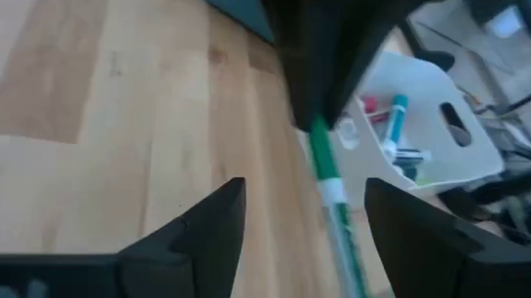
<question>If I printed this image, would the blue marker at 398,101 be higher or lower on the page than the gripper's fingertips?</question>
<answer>Higher.</answer>
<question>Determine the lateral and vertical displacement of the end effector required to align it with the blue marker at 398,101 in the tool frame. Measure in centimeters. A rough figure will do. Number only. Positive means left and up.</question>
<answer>(-13, -4)</answer>
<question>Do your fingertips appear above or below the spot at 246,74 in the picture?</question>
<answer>Below.</answer>
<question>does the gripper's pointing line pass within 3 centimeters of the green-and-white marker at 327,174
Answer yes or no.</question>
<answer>Yes.</answer>
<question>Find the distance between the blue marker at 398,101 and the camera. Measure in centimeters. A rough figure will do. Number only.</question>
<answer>36</answer>
